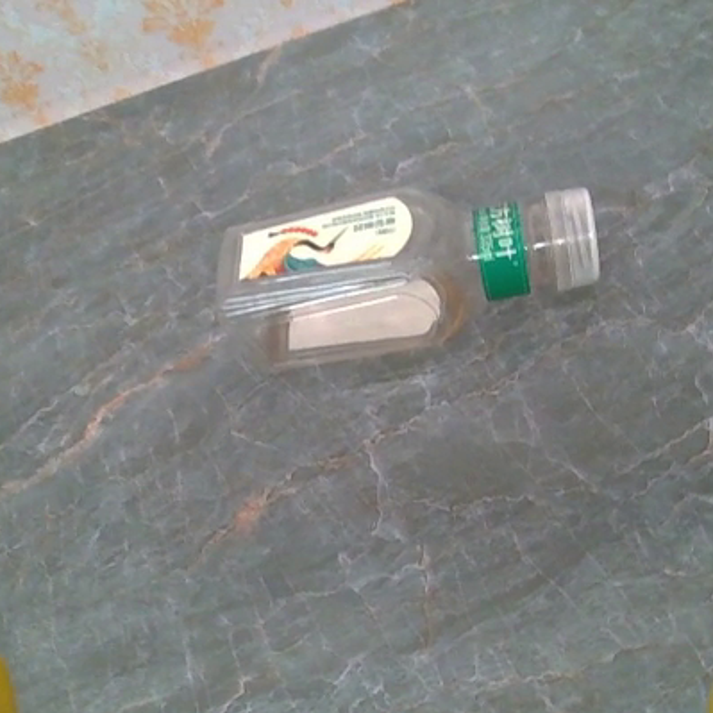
What's the span of the white label at 370,231 along its longest direction (inches)? Round it.
3
Camera distance of the larger white-capped bottle (inches)? Round it.
11
Determine the length of the larger white-capped bottle. Measure in inches. Round it.
6
How much distance separates the camera from the white label at 370,231 (inches)? Round it.
11
For my lab report, what is the width of the larger white-capped bottle (inches)? Round it.
3
